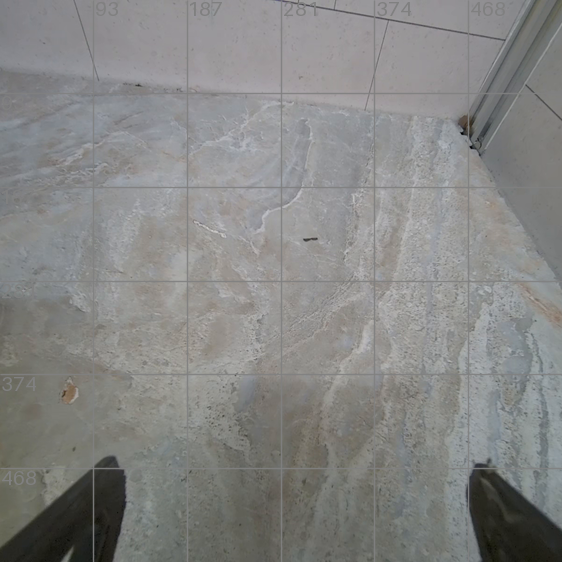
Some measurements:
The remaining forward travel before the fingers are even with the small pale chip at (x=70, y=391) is 6.0 cm.
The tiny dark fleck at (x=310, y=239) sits 17.0 cm from the gripper's fingertips.
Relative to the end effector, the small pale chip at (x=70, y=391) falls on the left.
